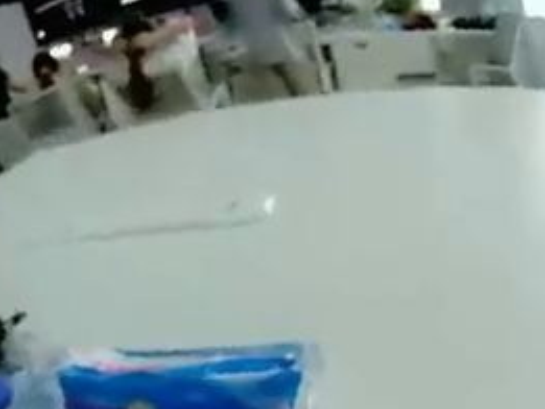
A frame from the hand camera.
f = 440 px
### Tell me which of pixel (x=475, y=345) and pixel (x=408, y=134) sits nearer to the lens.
Pixel (x=475, y=345) sits closer.

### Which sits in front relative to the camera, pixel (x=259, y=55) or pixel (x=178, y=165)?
Pixel (x=178, y=165) is closer.

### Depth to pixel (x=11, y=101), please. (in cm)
It's 277 centimetres away.

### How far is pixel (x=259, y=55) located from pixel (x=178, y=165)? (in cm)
My estimate is 219 centimetres.

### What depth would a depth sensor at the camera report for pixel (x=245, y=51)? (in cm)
Roughly 269 centimetres from the viewpoint.

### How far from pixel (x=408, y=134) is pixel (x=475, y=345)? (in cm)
Around 43 centimetres, point to point.

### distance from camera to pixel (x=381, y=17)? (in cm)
The depth is 323 centimetres.

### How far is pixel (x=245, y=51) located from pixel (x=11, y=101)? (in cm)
Looks like 170 centimetres.

